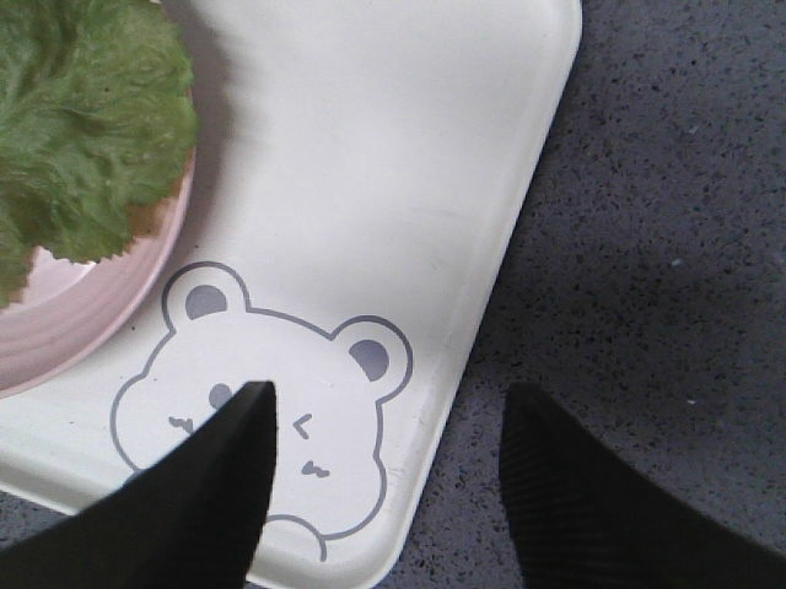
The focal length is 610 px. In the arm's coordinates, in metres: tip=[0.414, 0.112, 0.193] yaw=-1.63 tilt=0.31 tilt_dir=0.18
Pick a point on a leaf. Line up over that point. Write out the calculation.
Leaf: pixel (74, 122)
Spot straight below the gripper: (411, 330)
Gap right in the picture ~ -0.127 m
Gap up in the picture ~ 0.078 m
Picture right, in the arm's axes = (cos(yaw), sin(yaw)) = (cos(-1.63), sin(-1.63)) = (-0.059, -0.998)
Picture up, in the arm's axes = (-sin(yaw), cos(yaw)) = (0.998, -0.059)
Move = gap right * picture right + gap up * picture up = -0.127 * (-0.059, -0.998) + 0.078 * (0.998, -0.059) = (0.085, 0.122) m
New position = tip + move = (0.414, 0.112) + (0.085, 0.122) = (0.499, 0.234) m
Length of the move = sqrt(0.085**2 + 0.122**2) = 0.149 m
Lined up before moving (within 0.02 m)? 0.149 >= 0.02, so no
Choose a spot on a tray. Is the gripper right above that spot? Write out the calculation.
Tray: pixel (370, 185)
Spot straight below the gripper: (411, 330)
Gap right in the picture ~ -0.017 m
Gap up in the picture ~ 0.058 m
Picture right, in the arm's axes = (cos(yaw), sin(yaw)) = (cos(-1.63), sin(-1.63)) = (-0.059, -0.998)
Picture up, in the arm's axes = (-sin(yaw), cos(yaw)) = (0.998, -0.059)
Move = gap right * picture right + gap up * picture up = -0.017 * (-0.059, -0.998) + 0.058 * (0.998, -0.059) = (0.059, 0.014) m
New position = tip + move = (0.414, 0.112) + (0.059, 0.014) = (0.473, 0.126) m
Length of the move = sqrt(0.059**2 + 0.014**2) = 0.061 m
Lined up (within 0.02 m)? 0.061 >= 0.02, so no
